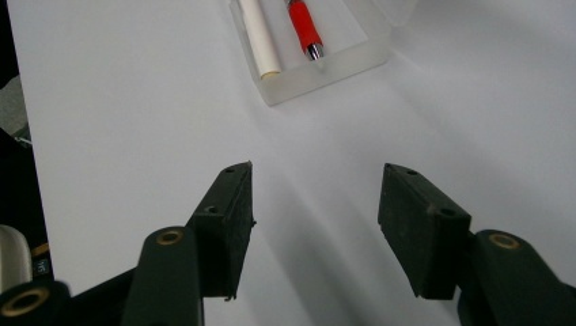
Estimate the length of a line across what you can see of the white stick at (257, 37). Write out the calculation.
Physical size ≈ 1.2 cm
Edges: (249, 40), (270, 34)
Size in the image = √((270 − 249)² + (40 − 34)²) = 22 px
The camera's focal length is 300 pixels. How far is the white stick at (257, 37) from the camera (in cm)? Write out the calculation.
Distance from the camera = focal length × physical size ÷ size in the image = 300 × 1.2 ÷ 22 = 16.4 cm
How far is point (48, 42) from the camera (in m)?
0.248
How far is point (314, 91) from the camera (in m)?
0.157
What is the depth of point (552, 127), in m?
0.120
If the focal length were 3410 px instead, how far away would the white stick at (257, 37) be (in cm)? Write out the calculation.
Distance from the camera = focal length × physical size ÷ size in the image = 3410 × 1.2 ÷ 22 = 186.0 cm
